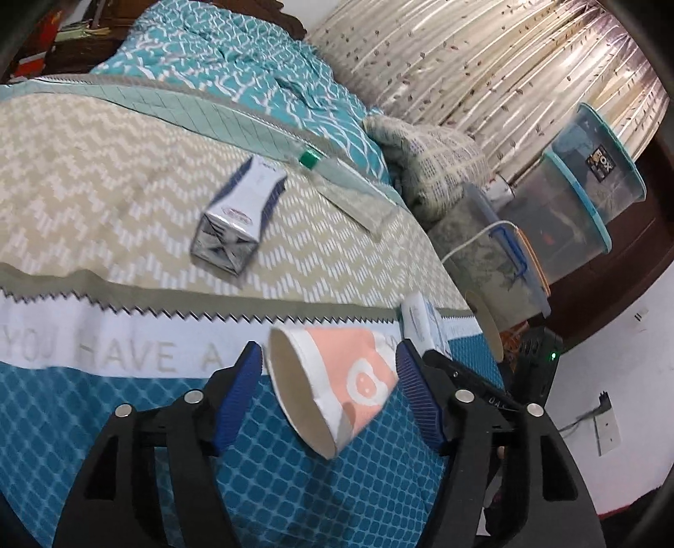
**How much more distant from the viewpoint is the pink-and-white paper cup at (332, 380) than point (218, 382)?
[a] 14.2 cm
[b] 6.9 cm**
b

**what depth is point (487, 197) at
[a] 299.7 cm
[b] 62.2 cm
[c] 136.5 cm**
b

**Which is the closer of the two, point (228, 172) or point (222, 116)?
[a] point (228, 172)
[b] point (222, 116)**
a

